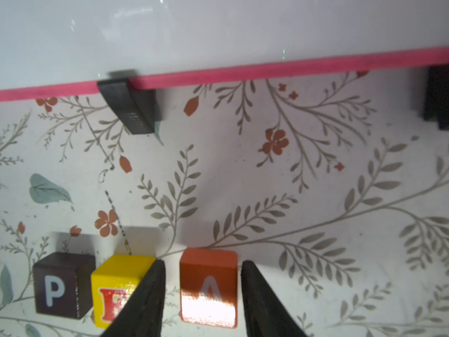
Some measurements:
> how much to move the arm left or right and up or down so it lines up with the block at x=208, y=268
0.2 cm right and 0.4 cm up
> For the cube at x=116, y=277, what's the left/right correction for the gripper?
4.5 cm left
